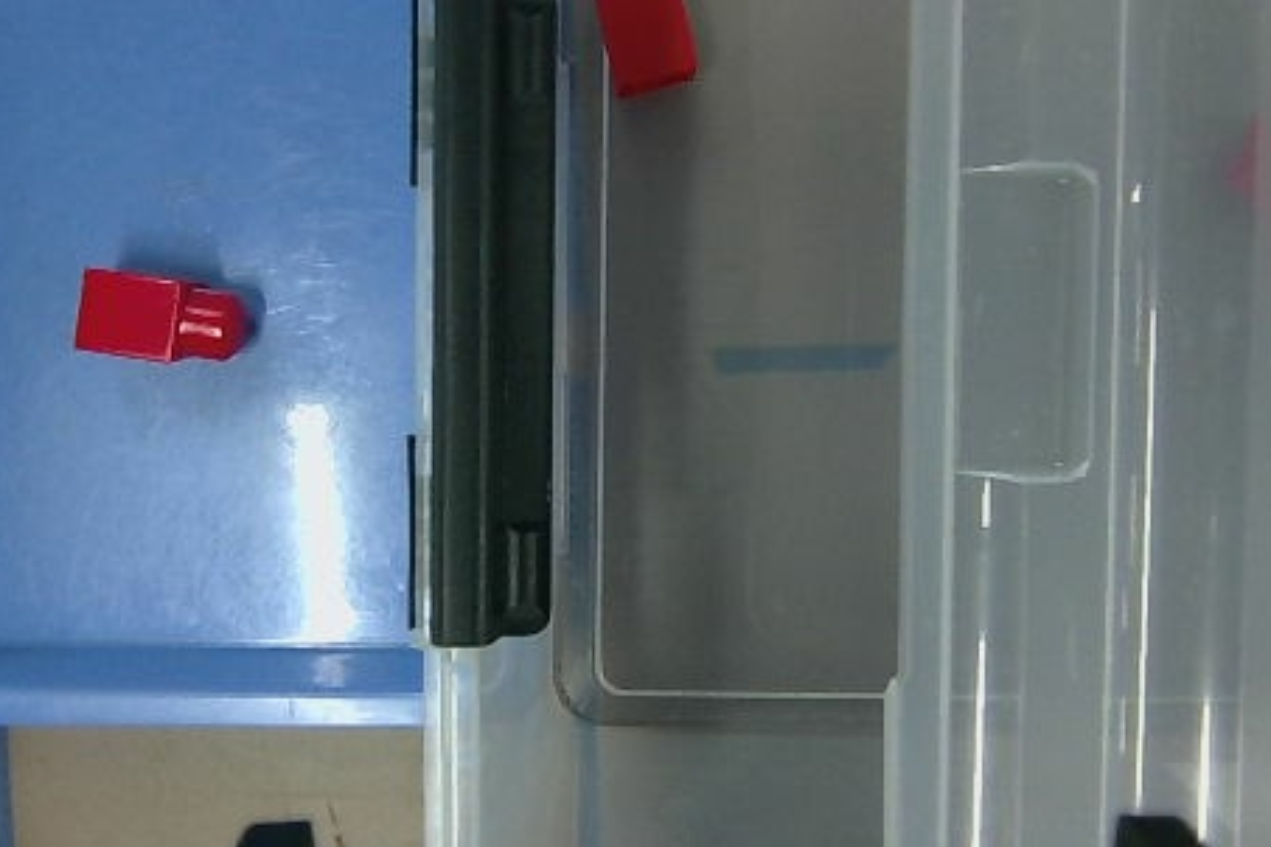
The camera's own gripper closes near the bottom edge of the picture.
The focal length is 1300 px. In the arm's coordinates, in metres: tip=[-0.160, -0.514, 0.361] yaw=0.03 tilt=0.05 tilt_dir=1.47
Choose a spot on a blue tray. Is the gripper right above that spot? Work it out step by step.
Blue tray: pixel (105, 51)
Spot straight below the gripper: (648, 459)
Offset right in the image ≈ -0.211 m
Offset up in the image ≈ 0.162 m
Image right, in the arm's axes = (cos(yaw), sin(yaw)) = (cos(0.03), sin(0.03)) = (1.000, 0.030)
Image up, in the arm's axes = (-sin(yaw), cos(yaw)) = (-0.030, 1.000)
Move = offset right × image right + offset up × image up = -0.211 × (1.000, 0.030) + 0.162 × (-0.030, 1.000) = (-0.216, 0.156) m
New position = tip + move = (-0.160, -0.514) + (-0.216, 0.156) = (-0.376, -0.358) m
Distance to move = √((-0.216)² + 0.156²) = 0.266 m
Lined up (within 0.02 m)? 0.266 ≥ 0.02, so no
